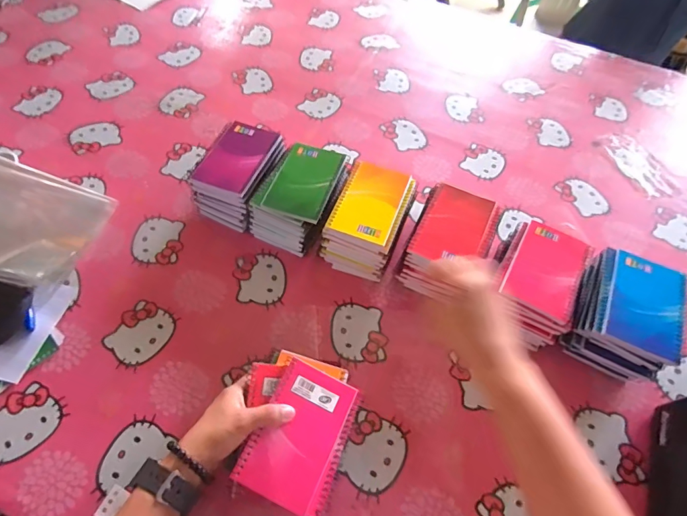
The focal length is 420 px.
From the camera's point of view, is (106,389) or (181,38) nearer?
(106,389)

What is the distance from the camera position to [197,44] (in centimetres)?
86.8

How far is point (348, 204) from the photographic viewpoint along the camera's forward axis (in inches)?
22.05

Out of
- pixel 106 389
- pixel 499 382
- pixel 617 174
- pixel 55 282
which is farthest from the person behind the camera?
pixel 617 174

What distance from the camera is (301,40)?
0.90 m

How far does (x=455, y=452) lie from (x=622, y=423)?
0.21 meters

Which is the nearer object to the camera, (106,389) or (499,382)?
(499,382)

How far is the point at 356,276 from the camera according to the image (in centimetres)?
59.1

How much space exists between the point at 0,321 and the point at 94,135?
1.144 ft

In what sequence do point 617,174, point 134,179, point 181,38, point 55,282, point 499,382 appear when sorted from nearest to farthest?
1. point 499,382
2. point 55,282
3. point 134,179
4. point 617,174
5. point 181,38

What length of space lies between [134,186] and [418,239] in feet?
1.47

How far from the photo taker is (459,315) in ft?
1.23

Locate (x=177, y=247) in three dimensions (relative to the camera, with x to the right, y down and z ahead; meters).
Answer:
(-0.241, -0.016, 0.596)

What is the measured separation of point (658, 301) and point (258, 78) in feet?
2.44

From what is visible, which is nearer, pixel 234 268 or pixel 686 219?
pixel 234 268

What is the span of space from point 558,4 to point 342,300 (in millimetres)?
2304

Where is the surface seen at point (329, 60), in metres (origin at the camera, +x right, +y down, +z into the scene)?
(-0.029, -0.412, 0.866)

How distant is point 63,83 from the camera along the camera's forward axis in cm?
76.6

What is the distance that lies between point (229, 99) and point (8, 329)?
51.8 cm

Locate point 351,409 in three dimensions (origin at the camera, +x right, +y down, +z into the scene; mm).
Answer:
(9, 166, 455)

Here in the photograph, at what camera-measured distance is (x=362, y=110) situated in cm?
78.6

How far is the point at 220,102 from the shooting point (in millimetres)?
778

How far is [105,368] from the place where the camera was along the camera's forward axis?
497 millimetres
